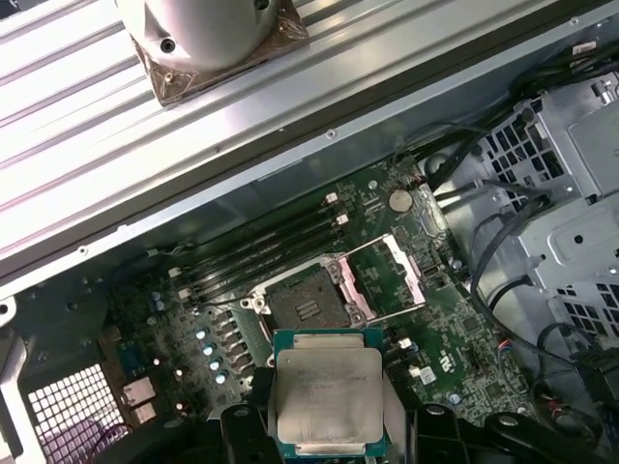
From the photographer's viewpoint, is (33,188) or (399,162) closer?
(399,162)

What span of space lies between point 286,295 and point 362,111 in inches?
7.28

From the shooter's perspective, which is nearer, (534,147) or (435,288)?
(534,147)

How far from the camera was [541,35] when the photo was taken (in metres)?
0.20

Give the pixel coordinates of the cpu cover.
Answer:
(393, 279)

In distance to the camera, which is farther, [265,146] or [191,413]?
[191,413]

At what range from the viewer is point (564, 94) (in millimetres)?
261

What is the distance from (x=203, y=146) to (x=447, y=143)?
23.1cm

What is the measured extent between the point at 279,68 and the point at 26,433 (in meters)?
0.34

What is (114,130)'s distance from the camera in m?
0.38

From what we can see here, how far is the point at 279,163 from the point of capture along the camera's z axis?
0.19 meters

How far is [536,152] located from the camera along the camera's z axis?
282mm

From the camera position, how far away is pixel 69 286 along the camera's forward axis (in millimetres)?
255

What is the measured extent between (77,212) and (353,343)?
12.76 inches

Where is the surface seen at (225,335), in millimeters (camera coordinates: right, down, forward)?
(-71, 86, 333)

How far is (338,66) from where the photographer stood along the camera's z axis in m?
0.37

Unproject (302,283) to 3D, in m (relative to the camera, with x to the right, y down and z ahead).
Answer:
(-0.004, 0.041, 0.333)

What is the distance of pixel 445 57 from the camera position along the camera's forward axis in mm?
194
